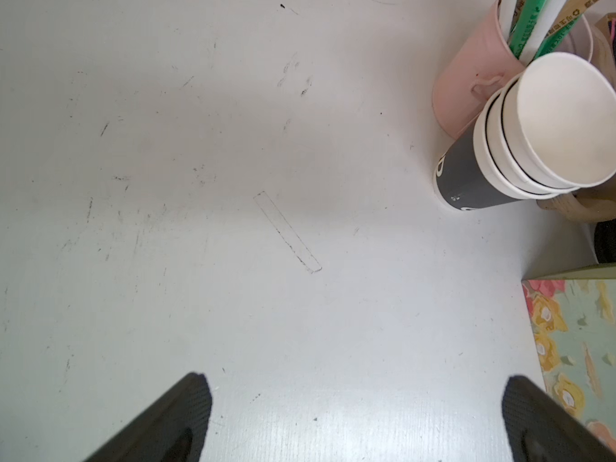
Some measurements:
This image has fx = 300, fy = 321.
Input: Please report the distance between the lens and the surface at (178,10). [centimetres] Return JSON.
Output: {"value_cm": 31.9}
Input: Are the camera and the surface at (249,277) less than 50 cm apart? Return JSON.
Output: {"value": true}
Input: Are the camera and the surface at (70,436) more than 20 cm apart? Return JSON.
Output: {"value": true}
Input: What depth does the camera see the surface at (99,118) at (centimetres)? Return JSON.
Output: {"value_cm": 29.9}
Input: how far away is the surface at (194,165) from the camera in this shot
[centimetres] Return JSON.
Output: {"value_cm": 29.8}
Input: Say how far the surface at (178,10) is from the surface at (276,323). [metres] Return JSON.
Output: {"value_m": 0.301}
